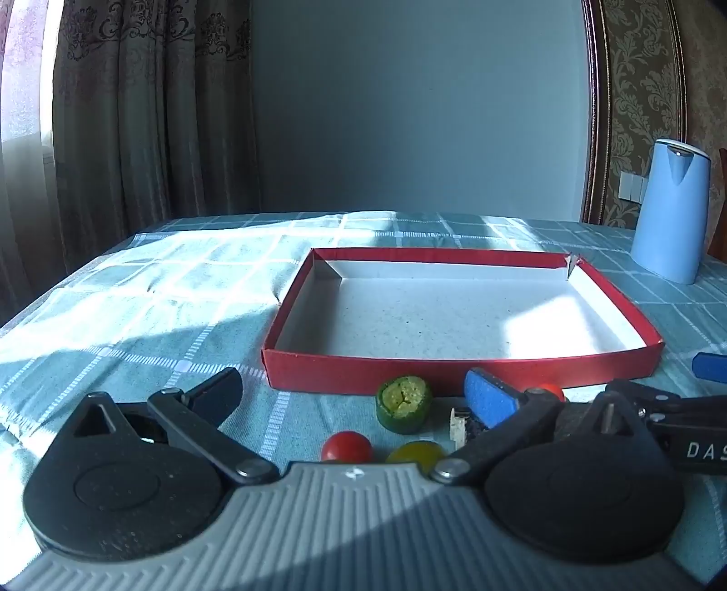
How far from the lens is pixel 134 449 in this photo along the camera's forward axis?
57 millimetres

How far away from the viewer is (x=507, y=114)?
3.029 feet

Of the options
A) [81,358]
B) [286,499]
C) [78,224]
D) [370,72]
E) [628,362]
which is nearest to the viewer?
[286,499]

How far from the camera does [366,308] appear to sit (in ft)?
1.03

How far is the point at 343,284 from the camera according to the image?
1.184ft

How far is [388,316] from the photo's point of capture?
300mm

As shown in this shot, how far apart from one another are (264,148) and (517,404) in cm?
134.4

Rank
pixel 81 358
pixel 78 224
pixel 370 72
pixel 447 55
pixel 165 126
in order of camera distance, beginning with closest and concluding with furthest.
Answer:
1. pixel 81 358
2. pixel 78 224
3. pixel 165 126
4. pixel 447 55
5. pixel 370 72

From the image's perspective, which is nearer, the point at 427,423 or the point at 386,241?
the point at 427,423

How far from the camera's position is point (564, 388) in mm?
205

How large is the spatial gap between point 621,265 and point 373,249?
0.41m

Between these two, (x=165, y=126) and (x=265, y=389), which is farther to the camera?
(x=165, y=126)

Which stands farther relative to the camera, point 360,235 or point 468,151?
point 468,151

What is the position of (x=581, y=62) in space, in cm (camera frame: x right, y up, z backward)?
(73.7, 73.0, -72.3)

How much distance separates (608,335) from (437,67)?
3.376 ft

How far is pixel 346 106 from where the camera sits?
42.52 inches

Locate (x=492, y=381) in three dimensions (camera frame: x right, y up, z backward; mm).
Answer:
(52, -35, -117)

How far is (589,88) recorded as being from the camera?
0.72m

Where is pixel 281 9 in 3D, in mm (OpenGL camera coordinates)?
(-281, 1078, -965)

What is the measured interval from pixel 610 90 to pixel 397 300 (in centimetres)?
103.1

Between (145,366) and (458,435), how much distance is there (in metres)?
0.23

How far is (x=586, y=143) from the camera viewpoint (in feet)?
2.67

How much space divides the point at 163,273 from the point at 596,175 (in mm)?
1128
